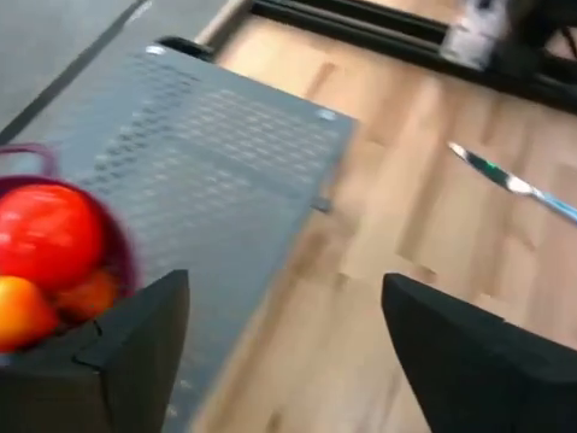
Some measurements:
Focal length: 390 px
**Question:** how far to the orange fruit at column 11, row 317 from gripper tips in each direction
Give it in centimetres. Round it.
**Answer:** left by 11, down by 4, forward by 4

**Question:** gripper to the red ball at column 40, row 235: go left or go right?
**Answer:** left

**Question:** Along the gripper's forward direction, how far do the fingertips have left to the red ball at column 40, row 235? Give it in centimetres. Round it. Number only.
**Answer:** 7

